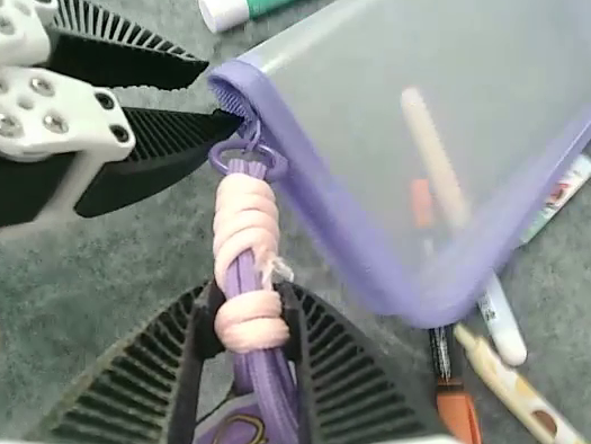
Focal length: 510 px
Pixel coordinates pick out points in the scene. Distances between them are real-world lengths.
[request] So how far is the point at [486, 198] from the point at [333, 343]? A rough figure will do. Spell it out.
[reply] sixteen centimetres
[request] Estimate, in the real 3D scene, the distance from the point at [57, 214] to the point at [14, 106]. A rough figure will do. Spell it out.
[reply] four centimetres
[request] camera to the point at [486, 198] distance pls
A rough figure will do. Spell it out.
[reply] twenty-three centimetres
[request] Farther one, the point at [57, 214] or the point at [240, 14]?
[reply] the point at [240, 14]
